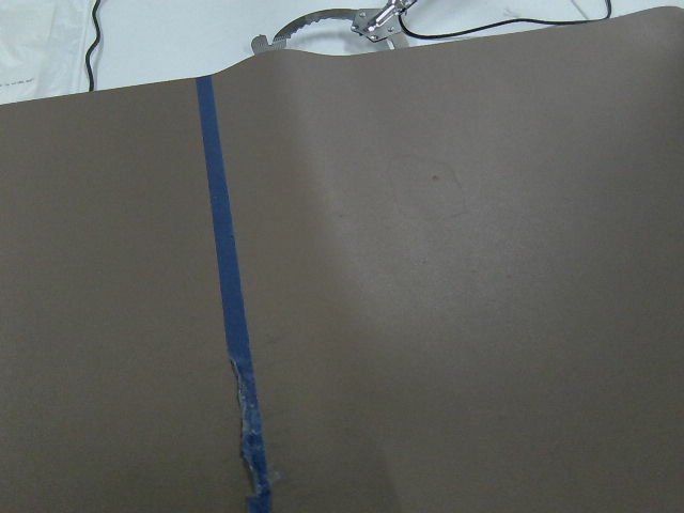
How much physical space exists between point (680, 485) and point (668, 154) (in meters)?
0.19

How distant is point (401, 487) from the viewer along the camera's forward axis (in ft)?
0.65

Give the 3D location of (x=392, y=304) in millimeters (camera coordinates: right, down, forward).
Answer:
(24, 22, 242)

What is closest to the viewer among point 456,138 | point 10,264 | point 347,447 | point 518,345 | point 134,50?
point 347,447

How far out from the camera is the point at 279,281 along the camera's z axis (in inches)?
9.76

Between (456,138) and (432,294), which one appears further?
(456,138)

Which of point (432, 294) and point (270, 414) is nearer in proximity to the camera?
point (270, 414)

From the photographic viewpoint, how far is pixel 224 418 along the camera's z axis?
8.40 inches

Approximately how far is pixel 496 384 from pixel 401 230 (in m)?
0.09

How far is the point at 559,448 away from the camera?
0.21 m

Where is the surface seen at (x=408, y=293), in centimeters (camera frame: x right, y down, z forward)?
(3.3, 1.7, 24.6)

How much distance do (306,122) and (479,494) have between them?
0.22 m

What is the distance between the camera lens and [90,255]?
0.838 ft

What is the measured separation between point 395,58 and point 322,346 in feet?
0.70

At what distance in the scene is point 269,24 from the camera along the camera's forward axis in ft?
1.77

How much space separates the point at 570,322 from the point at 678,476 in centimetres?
7.5

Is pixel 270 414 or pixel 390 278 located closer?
pixel 270 414

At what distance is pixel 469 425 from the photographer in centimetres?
21.3

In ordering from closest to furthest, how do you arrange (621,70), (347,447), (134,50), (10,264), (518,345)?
(347,447) → (518,345) → (10,264) → (621,70) → (134,50)

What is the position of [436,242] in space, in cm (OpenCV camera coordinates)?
(5.0, -0.9, 26.2)

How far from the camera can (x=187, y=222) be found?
0.27m

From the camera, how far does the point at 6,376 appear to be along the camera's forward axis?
0.729 feet

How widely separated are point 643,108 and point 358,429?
0.894 ft
